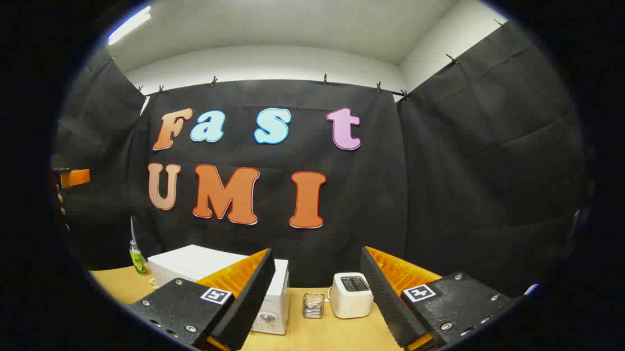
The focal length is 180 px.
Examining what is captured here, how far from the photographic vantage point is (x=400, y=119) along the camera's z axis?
986mm

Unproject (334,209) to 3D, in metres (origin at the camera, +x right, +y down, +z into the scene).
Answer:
(0.097, 0.170, 0.769)

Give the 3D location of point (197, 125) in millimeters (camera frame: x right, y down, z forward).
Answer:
(-614, -298, 773)

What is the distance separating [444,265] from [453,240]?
135 mm

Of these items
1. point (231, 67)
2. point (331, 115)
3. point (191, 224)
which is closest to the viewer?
point (191, 224)

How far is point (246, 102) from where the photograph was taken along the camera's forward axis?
840mm

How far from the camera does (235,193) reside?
72.9 cm

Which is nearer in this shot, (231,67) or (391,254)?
(391,254)

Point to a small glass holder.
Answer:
[313,305]

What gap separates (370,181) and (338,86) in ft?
2.214

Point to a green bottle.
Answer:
(137,258)

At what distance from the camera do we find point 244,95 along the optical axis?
84.9 centimetres

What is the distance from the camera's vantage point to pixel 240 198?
728 mm

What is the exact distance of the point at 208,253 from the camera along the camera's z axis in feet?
1.636

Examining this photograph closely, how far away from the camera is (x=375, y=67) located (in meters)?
1.644

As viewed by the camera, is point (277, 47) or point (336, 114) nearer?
point (336, 114)

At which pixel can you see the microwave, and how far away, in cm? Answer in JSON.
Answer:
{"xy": [202, 267], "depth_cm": 37.7}

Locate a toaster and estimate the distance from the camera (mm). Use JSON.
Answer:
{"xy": [351, 295], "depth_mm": 405}

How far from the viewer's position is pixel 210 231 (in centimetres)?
68.3

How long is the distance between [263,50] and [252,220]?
191.5cm

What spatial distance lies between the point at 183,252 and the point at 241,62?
6.040ft
